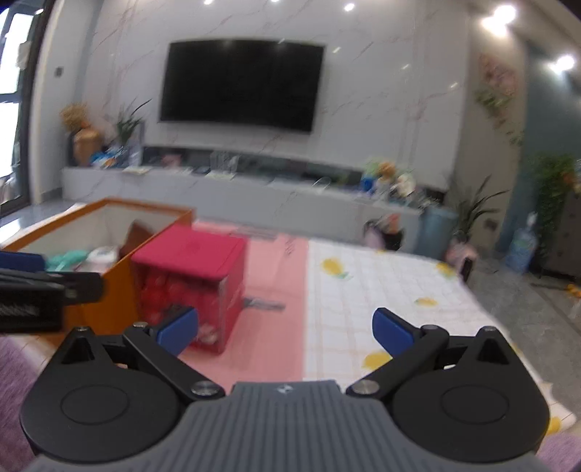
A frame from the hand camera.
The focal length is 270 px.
Input: The spot at [256, 251] vs the spot at [285, 16], which is nearer the lens? Answer in a sentence.
Output: Of the spot at [256, 251] and the spot at [285, 16], the one in front from the camera's view is the spot at [256, 251].
Input: The spot at [456, 73] vs the spot at [512, 225], which is nearer the lens? Answer in a sentence.
Output: Of the spot at [456, 73] and the spot at [512, 225], the one in front from the camera's view is the spot at [456, 73].
Input: Estimate the distance between the camera and the spot at [380, 98]. [centimeters] Roughly is fine. Answer in a sentence.
Output: Seen from the camera, the spot at [380, 98] lies at a depth of 167 cm.
Input: how far away is the spot at [113, 134] from the camera in this shot
[centimeters] Roughly is fine. Answer in a sentence.
Output: The depth of the spot at [113, 134] is 188 cm.
Input: How far is the spot at [93, 180] from where the picture was taken in centimeters? Roughly is fine. Answer in a sentence.
Output: The distance between the lens and the spot at [93, 180] is 181 cm.
